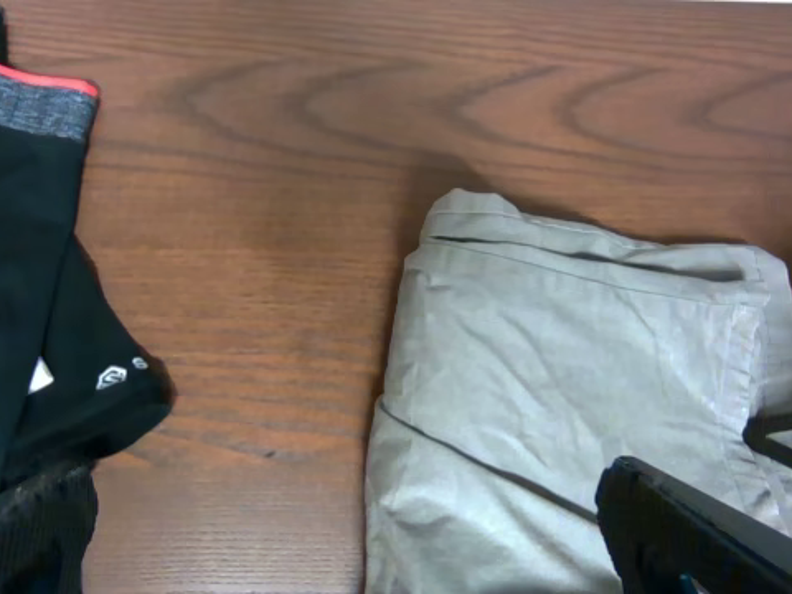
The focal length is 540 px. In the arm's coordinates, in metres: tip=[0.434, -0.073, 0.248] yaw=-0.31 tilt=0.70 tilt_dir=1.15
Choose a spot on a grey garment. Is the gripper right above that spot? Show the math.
Grey garment: at (596, 347)
Spot straight below the gripper: (310, 444)
Offset right in the picture ≈ 0.190 m
Offset up in the picture ≈ 0.064 m
Picture right, in the arm's axes = (cos(yaw), sin(yaw)) = (cos(-0.31), sin(-0.31)) = (0.952, -0.305)
Picture up, in the arm's axes = (-sin(yaw), cos(yaw)) = (0.305, 0.952)
Move = offset right × picture right + offset up × picture up = 0.190 × (0.952, -0.305) + 0.064 × (0.305, 0.952) = (0.200, 0.003) m
Target = tip + move = (0.434, -0.073) + (0.200, 0.003) = (0.634, -0.070) m
Distance to move = √(0.200² + 0.003²) = 0.200 m
Lined up (within 0.02 m)? 0.200 ≥ 0.02, so no
